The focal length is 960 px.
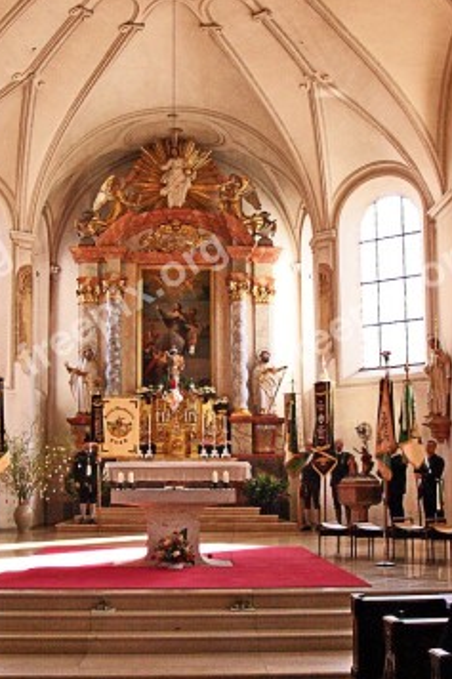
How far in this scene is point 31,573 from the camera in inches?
403

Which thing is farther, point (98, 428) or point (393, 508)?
point (98, 428)

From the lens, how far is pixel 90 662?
7.32 m

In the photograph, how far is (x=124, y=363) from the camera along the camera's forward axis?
1967 cm

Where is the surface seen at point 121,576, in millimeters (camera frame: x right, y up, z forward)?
(-1083, -2454, 9772)

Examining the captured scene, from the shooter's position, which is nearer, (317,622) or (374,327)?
(317,622)

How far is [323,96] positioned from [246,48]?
1.60m

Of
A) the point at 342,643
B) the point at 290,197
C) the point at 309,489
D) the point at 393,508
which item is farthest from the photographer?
the point at 290,197

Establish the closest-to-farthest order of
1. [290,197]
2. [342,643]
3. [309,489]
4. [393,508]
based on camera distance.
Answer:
1. [342,643]
2. [393,508]
3. [309,489]
4. [290,197]

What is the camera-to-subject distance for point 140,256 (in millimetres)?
19955

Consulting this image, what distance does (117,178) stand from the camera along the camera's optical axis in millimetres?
20130

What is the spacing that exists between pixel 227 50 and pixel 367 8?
3149mm

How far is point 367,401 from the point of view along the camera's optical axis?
58.8 ft

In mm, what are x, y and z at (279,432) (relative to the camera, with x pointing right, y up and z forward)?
(1066, -1858, 19219)

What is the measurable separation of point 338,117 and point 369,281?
3.11 metres

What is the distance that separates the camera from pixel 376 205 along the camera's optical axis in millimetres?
18491

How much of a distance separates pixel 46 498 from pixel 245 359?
488 centimetres

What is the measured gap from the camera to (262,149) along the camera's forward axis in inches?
789

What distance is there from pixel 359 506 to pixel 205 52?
864 cm

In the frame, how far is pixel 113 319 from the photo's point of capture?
19575 millimetres

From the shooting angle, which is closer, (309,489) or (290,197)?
(309,489)

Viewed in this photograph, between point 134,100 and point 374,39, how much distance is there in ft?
18.2

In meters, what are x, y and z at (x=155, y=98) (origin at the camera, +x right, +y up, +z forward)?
(-1.40, 4.78, 19.05)
